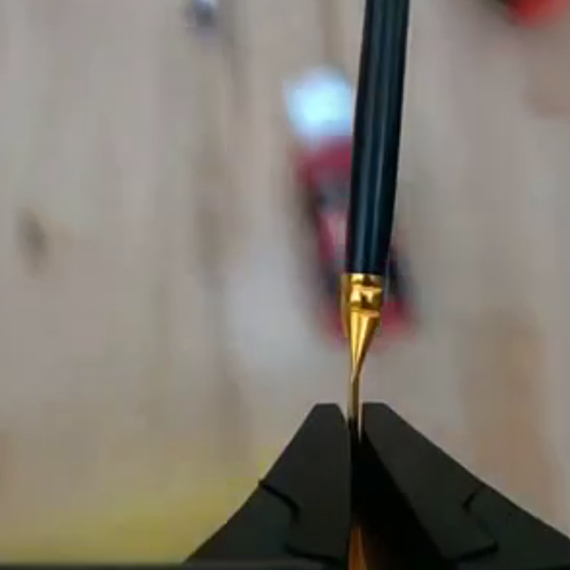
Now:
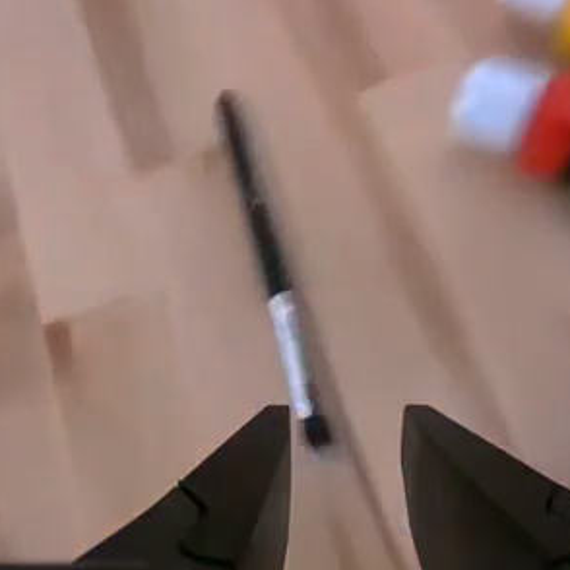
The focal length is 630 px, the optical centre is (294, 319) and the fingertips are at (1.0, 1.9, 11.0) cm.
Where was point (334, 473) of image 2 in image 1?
[207, 59]
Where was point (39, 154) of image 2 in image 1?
out of view
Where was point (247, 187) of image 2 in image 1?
out of view
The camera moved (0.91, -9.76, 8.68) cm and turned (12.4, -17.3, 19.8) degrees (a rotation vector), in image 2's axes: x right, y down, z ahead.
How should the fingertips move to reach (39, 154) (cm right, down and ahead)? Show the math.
Match in image 1: out of view, so can't triangulate
Depth by eye ≈ 23.6 cm
Right of the camera = (x − centre x) × depth / focal length = (39 − 294) × 23.6 / 630 = -9.6 cm
Down from the camera = (y − centre y) × depth / focal length = (154 − 319) × 23.6 / 630 = -6.2 cm
From the fingertips = (right, down, depth) − fingertips = (-9.6, -6.2, 23.6) − (1.0, 1.9, 11.0) = (-10.6, -8.1, 12.6) cm
Between the fingers? no
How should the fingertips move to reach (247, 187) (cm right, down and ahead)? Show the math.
Match in image 1: out of view, so can't triangulate
Depth by eye ≈ 21.8 cm
Right of the camera = (x − centre x) × depth / focal length = (247 − 294) × 21.8 / 630 = -1.6 cm
Down from the camera = (y − centre y) × depth / focal length = (187 − 319) × 21.8 / 630 = -4.6 cm
From the fingertips = (right, down, depth) − fingertips = (-1.6, -4.6, 21.8) − (1.0, 1.9, 11.0) = (-2.6, -6.5, 10.8) cm
Between the fingers? no
